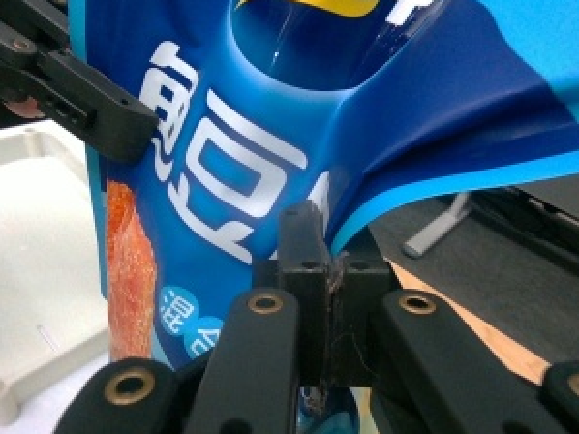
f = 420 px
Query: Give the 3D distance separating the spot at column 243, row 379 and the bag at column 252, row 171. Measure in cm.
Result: 6.0 centimeters
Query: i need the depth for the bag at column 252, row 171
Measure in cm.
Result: 10.5 centimeters
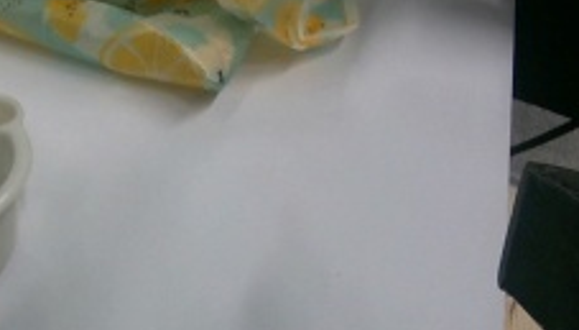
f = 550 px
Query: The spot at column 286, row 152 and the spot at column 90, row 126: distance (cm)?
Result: 8.1 centimeters
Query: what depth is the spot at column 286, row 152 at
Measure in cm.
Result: 23.3 centimeters
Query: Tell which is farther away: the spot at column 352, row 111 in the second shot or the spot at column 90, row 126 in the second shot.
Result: the spot at column 352, row 111 in the second shot
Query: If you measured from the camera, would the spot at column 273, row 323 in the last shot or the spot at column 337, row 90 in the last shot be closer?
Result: the spot at column 273, row 323 in the last shot
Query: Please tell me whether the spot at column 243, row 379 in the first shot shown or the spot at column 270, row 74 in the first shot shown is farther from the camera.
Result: the spot at column 270, row 74 in the first shot shown
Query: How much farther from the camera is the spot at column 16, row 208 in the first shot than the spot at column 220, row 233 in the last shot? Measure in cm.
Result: 25.5 centimeters
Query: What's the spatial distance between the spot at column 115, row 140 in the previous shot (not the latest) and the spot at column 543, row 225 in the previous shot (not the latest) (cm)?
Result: 211.3 centimeters
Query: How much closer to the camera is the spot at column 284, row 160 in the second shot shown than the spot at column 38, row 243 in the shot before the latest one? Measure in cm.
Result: 18.6 centimeters
